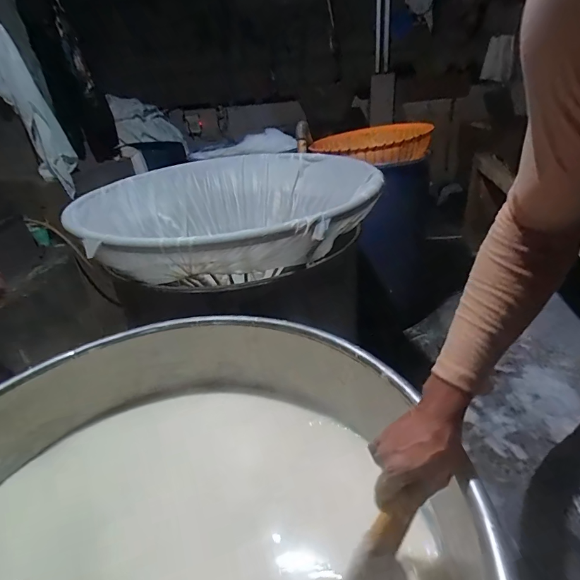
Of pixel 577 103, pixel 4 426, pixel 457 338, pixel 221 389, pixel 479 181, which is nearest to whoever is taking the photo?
pixel 577 103

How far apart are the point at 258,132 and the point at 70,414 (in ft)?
5.549

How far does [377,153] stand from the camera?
150.8 cm

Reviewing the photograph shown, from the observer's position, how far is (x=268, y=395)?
2.708 ft

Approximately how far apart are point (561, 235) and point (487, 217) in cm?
235.7

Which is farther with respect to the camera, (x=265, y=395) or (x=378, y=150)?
(x=378, y=150)

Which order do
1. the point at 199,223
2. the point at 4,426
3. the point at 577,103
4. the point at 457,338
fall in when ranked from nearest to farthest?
the point at 577,103 → the point at 457,338 → the point at 4,426 → the point at 199,223

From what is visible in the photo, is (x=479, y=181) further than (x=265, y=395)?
Yes

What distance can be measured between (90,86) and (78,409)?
1.904 meters

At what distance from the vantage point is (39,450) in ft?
2.357

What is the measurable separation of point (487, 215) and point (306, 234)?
2133 millimetres

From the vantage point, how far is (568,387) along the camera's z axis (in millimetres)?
1575

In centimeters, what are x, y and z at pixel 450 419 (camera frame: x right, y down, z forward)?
(17.6, 14.3, 42.3)

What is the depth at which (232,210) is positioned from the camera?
4.864 ft

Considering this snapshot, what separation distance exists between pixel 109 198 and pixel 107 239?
463 mm

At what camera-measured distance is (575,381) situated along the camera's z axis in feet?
5.180

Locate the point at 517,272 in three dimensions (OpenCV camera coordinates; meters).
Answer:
(0.239, -0.018, 0.404)

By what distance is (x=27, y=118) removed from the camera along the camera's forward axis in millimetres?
1742

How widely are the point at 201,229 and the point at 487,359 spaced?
1196mm

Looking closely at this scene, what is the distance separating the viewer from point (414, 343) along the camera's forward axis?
2.012 meters

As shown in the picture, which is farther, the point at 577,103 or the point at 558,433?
the point at 558,433

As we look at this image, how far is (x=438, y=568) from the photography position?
1.687 feet

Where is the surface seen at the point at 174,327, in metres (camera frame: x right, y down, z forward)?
(-0.236, 0.077, 0.785)
